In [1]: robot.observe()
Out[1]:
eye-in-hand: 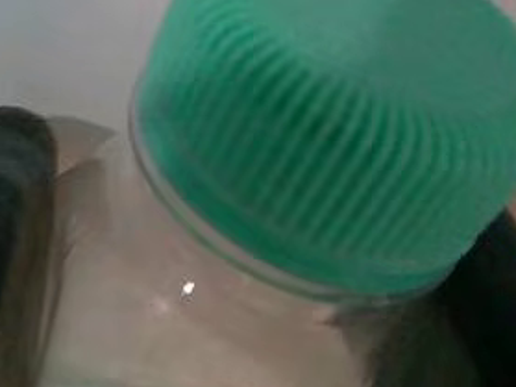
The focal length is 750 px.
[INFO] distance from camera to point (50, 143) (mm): 73
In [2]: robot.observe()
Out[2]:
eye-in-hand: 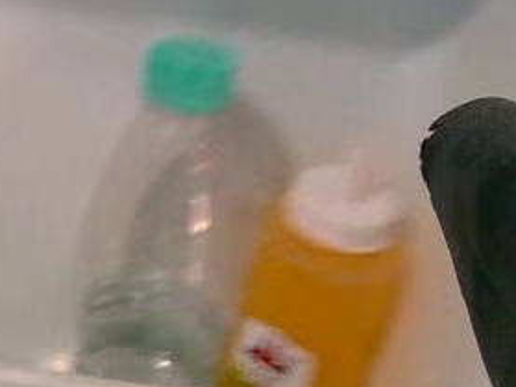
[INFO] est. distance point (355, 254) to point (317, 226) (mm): 15
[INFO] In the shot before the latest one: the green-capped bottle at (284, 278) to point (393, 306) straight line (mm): 10
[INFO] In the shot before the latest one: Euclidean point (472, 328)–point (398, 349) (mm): 8
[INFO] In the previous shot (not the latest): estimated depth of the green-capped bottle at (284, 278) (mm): 70
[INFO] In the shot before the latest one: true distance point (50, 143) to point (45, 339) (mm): 21
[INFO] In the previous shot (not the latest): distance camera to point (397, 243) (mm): 67
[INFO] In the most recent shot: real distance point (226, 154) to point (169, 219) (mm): 31
